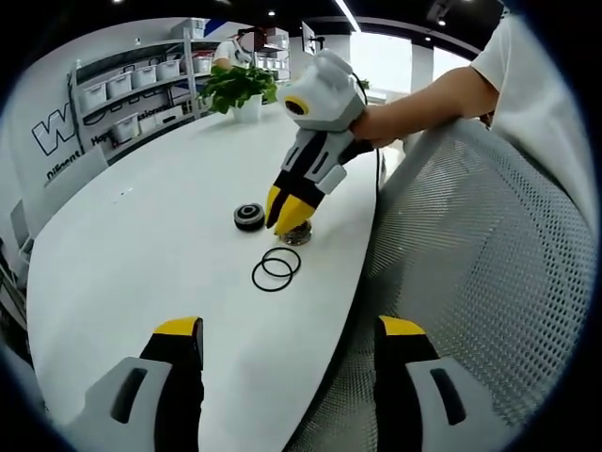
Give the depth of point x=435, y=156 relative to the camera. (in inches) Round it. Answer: Approximately 9 inches
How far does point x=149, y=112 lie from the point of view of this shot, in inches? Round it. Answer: Approximately 69 inches
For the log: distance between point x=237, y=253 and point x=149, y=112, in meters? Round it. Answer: Approximately 2.93 meters
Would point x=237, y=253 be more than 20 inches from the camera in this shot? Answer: No
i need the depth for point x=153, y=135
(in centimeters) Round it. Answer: Approximately 181 centimeters
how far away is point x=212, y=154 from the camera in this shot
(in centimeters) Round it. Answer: Approximately 49 centimeters
